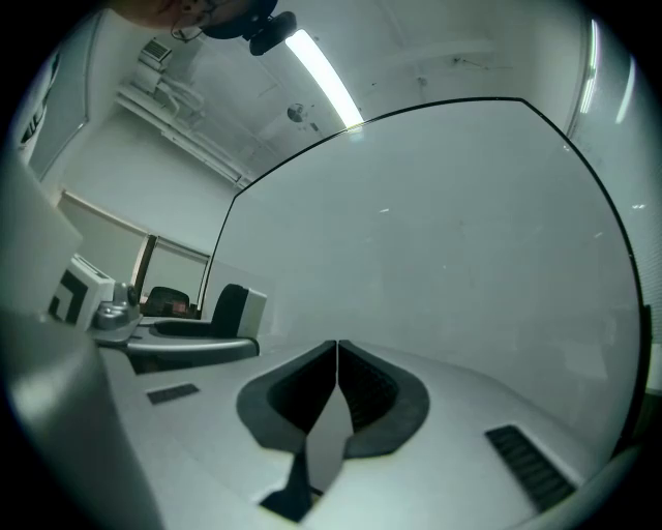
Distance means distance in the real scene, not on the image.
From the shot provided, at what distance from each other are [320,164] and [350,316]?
384 millimetres

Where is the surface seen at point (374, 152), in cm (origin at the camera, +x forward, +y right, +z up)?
(29.5, 8.9, 24.4)

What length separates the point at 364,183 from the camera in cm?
28.0

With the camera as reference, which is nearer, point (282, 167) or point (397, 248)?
point (397, 248)

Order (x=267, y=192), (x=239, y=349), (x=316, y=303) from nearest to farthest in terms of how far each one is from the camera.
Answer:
1. (x=239, y=349)
2. (x=316, y=303)
3. (x=267, y=192)

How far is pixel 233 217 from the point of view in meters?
0.57

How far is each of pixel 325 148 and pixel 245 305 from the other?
18.38 inches

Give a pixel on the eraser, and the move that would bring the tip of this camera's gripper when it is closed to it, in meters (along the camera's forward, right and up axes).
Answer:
(233, 307), offset (0.012, -0.080, 0.015)

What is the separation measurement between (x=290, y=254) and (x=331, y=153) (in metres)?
0.29

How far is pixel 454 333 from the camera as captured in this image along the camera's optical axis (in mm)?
146

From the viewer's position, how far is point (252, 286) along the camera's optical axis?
1.140 feet

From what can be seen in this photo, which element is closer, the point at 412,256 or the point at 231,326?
the point at 231,326

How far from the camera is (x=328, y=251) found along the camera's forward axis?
0.27 m

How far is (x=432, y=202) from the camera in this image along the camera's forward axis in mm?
205

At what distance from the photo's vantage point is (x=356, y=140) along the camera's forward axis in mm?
343

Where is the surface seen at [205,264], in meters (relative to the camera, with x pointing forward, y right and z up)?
(1.674, -1.660, -0.011)

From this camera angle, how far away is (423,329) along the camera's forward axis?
0.17m

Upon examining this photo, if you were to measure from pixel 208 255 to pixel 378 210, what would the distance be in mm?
2197
